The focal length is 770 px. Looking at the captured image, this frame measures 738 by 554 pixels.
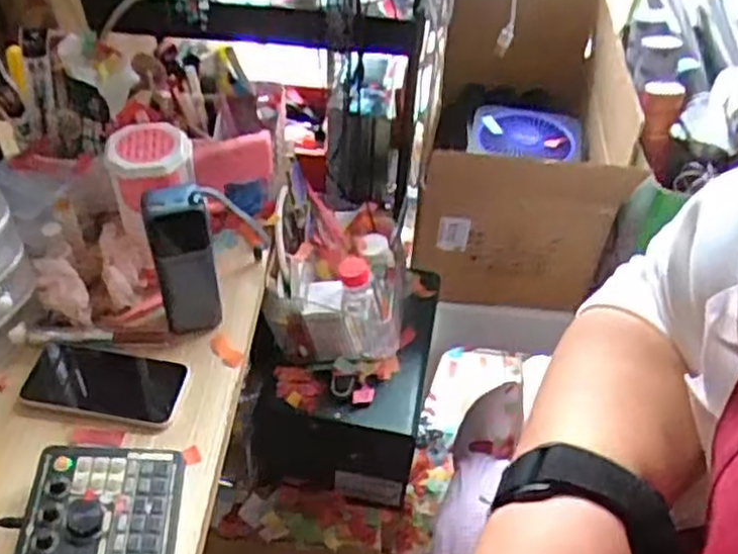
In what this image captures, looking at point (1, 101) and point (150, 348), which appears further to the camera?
point (1, 101)

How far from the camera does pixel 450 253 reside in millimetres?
1062

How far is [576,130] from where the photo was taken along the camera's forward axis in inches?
44.38

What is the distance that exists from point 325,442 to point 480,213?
35.2 centimetres

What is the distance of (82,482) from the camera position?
609 mm

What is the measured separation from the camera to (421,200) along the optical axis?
39.69 inches

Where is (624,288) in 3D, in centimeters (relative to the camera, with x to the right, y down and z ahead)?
(11.9, 0.6, 36.2)

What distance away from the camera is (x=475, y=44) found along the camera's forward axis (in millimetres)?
1073

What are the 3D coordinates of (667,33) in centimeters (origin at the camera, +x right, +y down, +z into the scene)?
(36.3, -29.5, 95.8)

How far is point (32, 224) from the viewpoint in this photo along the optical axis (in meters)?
0.781

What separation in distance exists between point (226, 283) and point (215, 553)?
40.0 centimetres

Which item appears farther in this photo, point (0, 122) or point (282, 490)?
point (282, 490)

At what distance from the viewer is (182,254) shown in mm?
696

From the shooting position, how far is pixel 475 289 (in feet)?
3.645

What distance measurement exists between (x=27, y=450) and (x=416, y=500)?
0.891 meters

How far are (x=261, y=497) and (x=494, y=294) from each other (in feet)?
1.421

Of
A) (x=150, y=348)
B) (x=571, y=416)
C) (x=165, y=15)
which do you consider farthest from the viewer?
(x=165, y=15)

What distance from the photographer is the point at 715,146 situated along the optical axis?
878 millimetres

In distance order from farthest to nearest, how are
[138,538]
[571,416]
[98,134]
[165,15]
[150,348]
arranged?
[165,15] → [98,134] → [150,348] → [138,538] → [571,416]

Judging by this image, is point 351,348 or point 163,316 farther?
point 351,348

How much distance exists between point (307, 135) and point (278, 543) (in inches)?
21.80

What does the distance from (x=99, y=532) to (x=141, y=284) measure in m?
0.273

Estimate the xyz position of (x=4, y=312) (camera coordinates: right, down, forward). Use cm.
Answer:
(-33.3, 3.3, 68.7)
